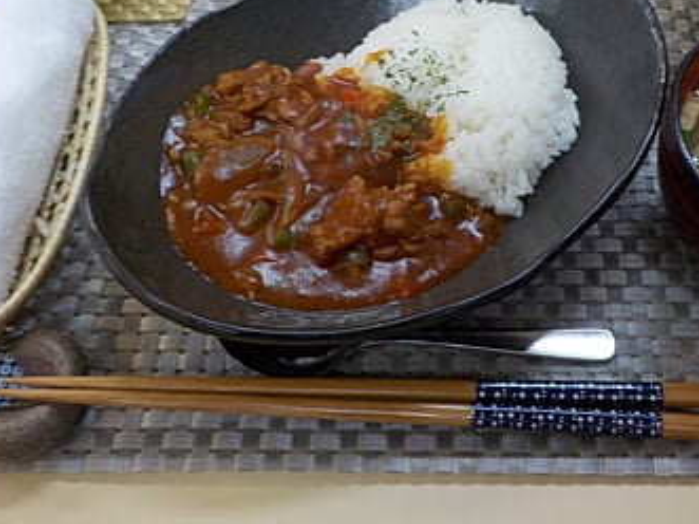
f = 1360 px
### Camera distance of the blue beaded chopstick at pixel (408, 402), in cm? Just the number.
43.4

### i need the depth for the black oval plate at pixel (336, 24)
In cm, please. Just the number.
53.1

